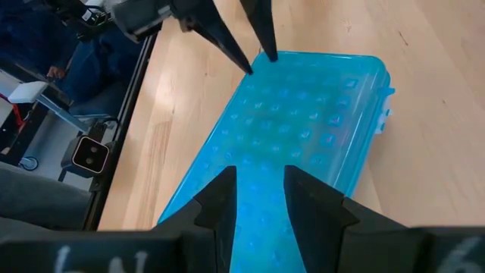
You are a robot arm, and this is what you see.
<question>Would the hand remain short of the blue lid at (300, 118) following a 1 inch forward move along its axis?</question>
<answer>Yes.</answer>
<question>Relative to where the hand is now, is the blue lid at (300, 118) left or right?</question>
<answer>To reach the blue lid at (300, 118), the hand has to go right.</answer>
